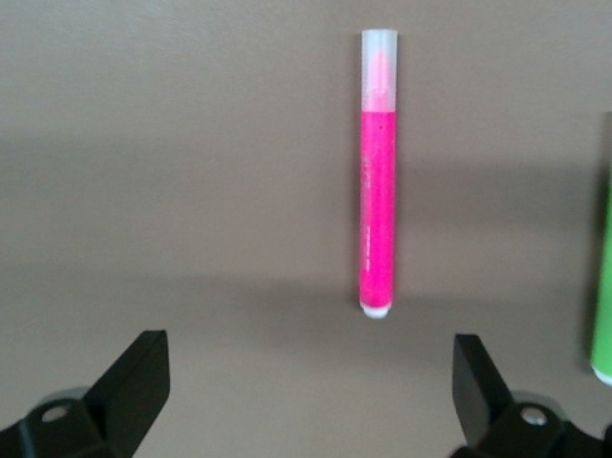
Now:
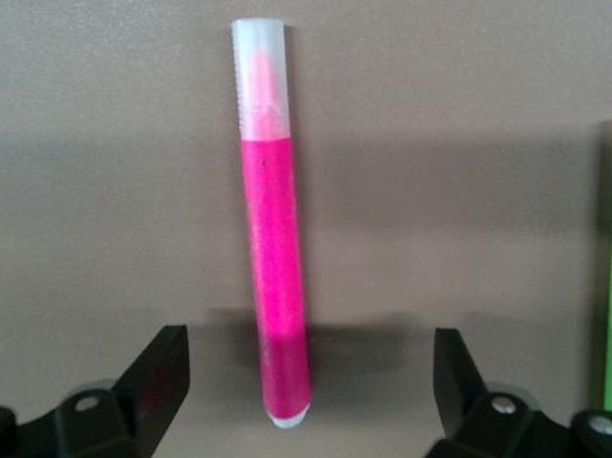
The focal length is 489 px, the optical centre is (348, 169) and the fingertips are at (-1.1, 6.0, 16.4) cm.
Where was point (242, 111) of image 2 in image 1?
[365, 94]
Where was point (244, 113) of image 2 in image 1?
[367, 94]
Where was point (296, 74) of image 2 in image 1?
[402, 75]
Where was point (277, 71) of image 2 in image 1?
[391, 66]
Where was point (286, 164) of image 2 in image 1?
[392, 131]
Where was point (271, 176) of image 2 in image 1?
[382, 138]
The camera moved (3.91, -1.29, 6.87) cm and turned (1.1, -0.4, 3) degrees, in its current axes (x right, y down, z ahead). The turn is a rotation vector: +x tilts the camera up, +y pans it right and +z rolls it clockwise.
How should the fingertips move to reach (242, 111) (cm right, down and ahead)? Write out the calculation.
Same point in image 1: (365, 94)
Lens distortion: small
Corrected for the turn = (365, 94) rotated by (-1.1, 0.4, -3) degrees = (365, 103)
Parallax in x = 365 - 242 = 123 px
Pixels from centre = 365 - 348 = 17 px
Depth = (focal length * move right - pixels from centre * move ahead) / parallax = (489 * 3.91 - 17 * 6.87) / 123 = (1911.99 - 116.79) / 123 = 1795.2 / 123 = 14.6 cm
Right of the camera = (x - centre x) * depth / focal length = (242 - 348) * 14.6 / 489 = -3.2 cm
Down from the camera = (y - centre y) * depth / focal length = (111 - 169) * 14.6 / 489 = -1.7 cm
Offset = (right, down, depth) - fingertips = (-3.2, -1.7, 14.6) - (-1.1, 6.0, 16.4) = (-2.1, -7.7, -1.8) cm
Between the fingers? no
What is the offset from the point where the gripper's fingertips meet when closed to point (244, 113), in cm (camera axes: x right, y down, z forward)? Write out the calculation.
Same point in image 1: (367, 94)
Lens distortion: small
Corrected for the turn = (367, 94) rotated by (-1.1, 0.4, -3) degrees = (367, 103)
Parallax in x = 367 - 244 = 123 px
Pixels from centre = 367 - 348 = 19 px
Depth = (focal length * move right - pixels from centre * move ahead) / parallax = (489 * 3.91 - 19 * 6.87) / 123 = (1911.99 - 130.53) / 123 = 1781.46 / 123 = 14.5 cm
Right of the camera = (x - centre x) * depth / focal length = (244 - 348) * 14.5 / 489 = -3.1 cm
Down from the camera = (y - centre y) * depth / focal length = (113 - 169) * 14.5 / 489 = -1.7 cm
Offset = (right, down, depth) - fingertips = (-3.1, -1.7, 14.5) - (-1.1, 6.0, 16.4) = (-2.0, -7.7, -1.9) cm
Between the fingers? no
